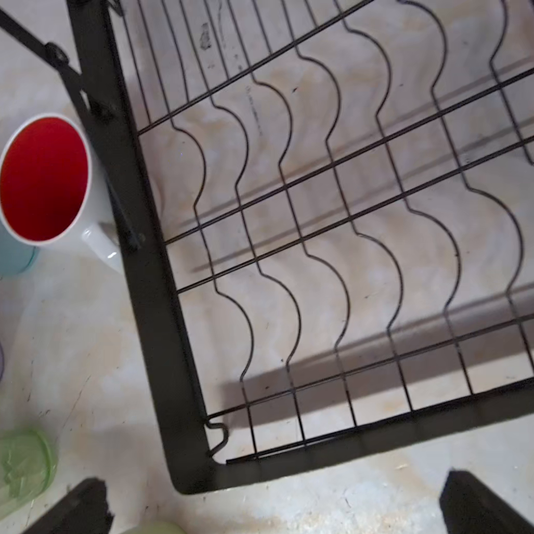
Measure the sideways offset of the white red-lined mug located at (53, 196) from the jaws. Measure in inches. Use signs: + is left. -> +7.1
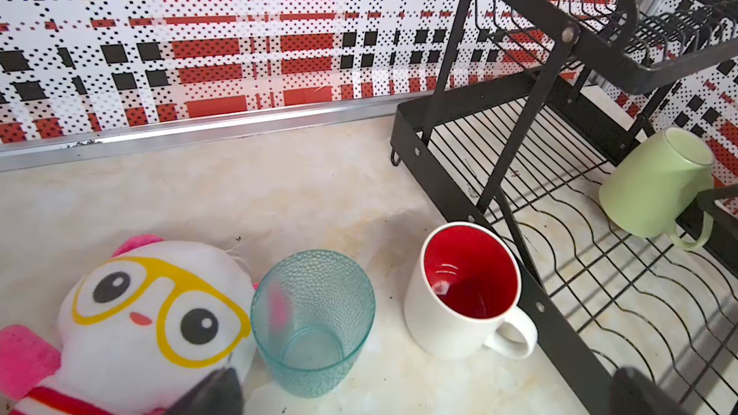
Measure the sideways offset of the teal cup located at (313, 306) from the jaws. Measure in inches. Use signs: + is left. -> +3.4
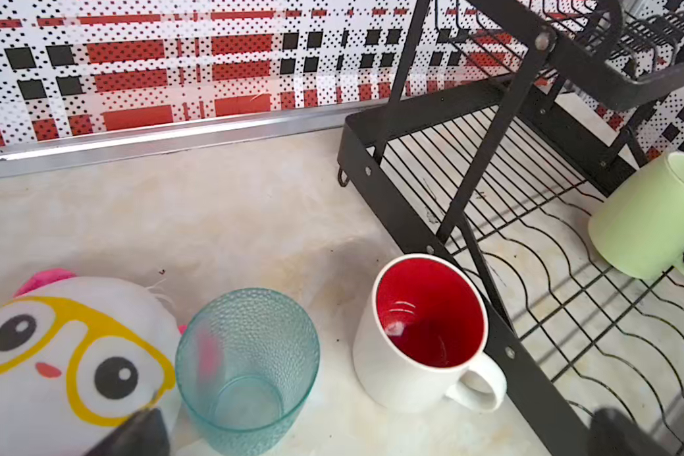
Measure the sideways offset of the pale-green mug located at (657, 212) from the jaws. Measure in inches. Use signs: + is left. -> -10.5
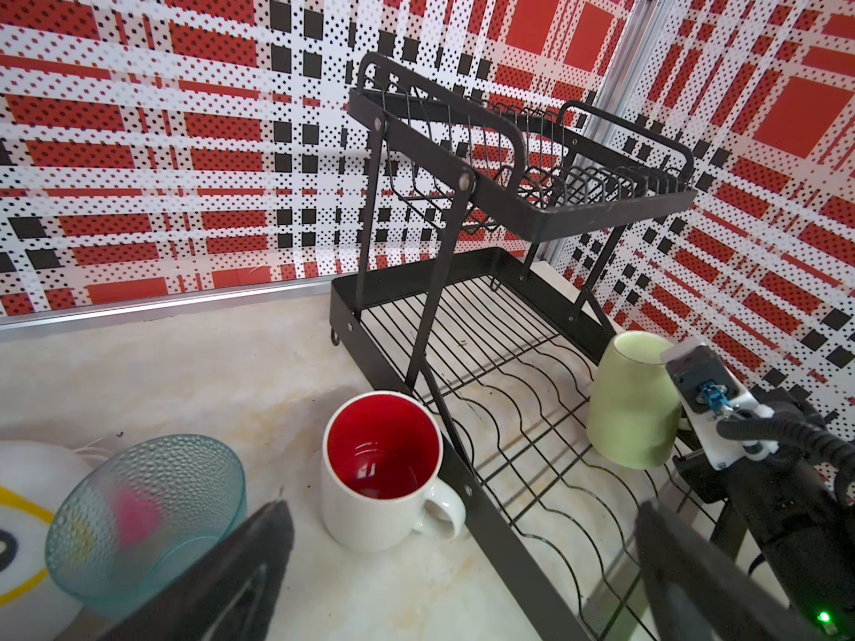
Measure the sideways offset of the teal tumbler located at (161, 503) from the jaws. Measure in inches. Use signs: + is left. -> +7.4
